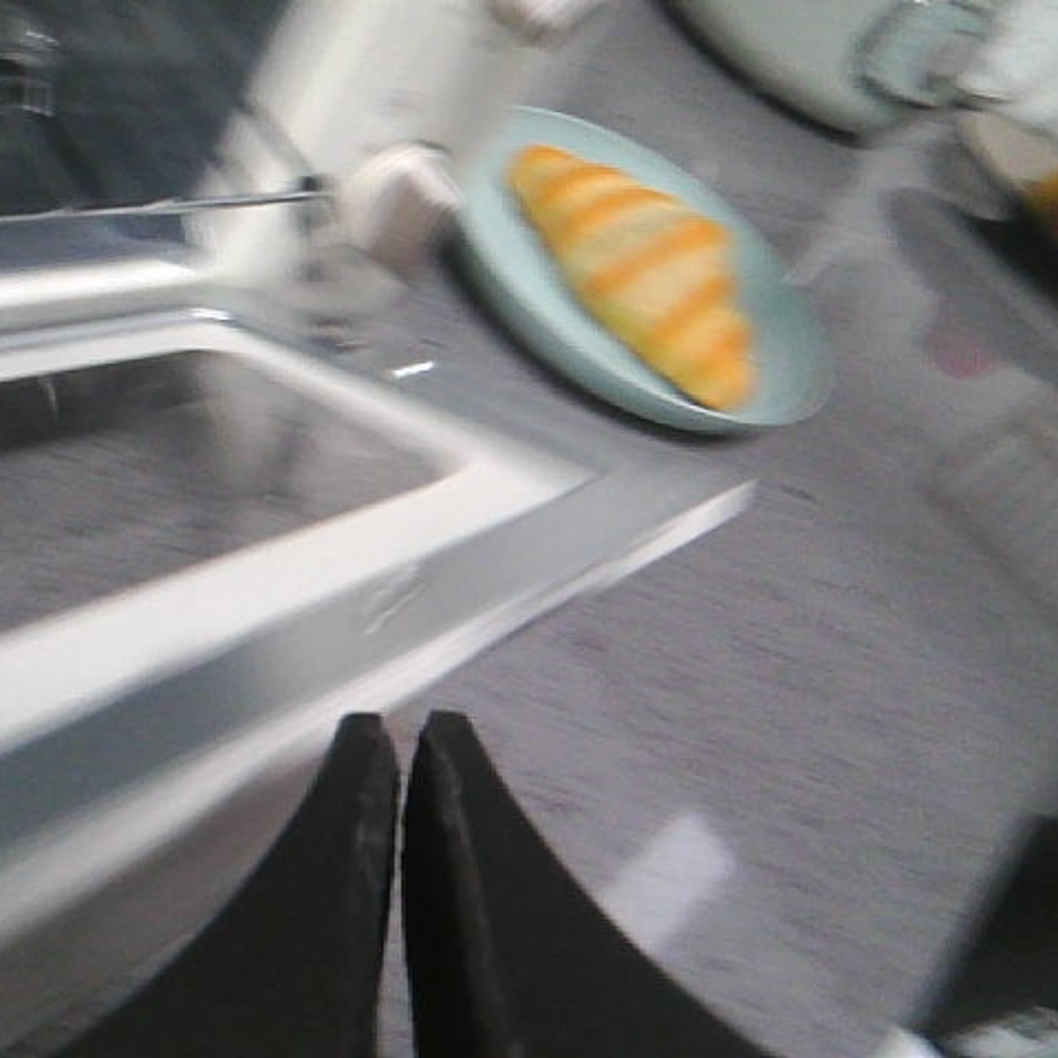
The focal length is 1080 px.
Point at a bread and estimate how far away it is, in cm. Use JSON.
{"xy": [644, 263], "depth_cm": 45.4}
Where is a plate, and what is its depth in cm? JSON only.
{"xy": [512, 270], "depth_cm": 44.6}
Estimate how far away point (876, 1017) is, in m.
0.300
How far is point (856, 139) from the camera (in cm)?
76.1
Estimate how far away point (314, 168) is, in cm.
27.4
